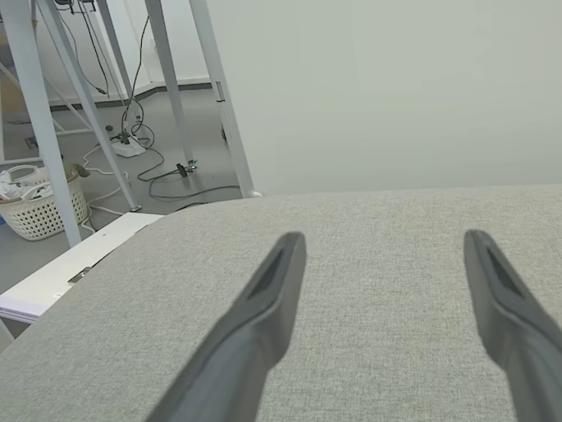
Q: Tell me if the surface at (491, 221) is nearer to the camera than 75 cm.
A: Yes
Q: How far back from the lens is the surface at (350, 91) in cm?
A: 66.0 cm
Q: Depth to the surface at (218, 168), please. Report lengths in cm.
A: 173.2 cm
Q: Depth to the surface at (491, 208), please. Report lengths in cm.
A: 37.7 cm
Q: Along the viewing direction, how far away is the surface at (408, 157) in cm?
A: 68.1 cm
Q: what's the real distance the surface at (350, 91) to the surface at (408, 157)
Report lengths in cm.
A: 15.0 cm
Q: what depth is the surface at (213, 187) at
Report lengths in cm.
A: 157.4 cm
